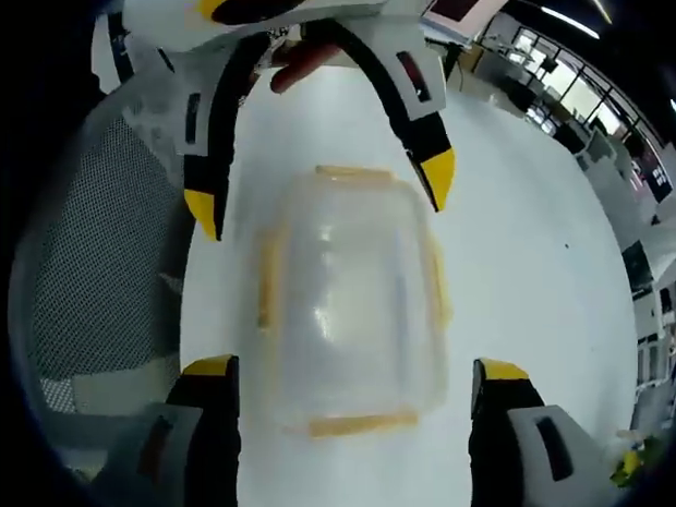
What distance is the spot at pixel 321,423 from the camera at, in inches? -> 6.2 inches
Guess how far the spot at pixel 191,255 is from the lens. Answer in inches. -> 8.1 inches
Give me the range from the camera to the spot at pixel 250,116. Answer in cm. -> 31.0 centimetres
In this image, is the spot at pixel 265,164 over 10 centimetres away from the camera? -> yep
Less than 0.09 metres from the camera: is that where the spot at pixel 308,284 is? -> nope
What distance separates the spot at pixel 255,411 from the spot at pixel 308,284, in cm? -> 12.8 centimetres
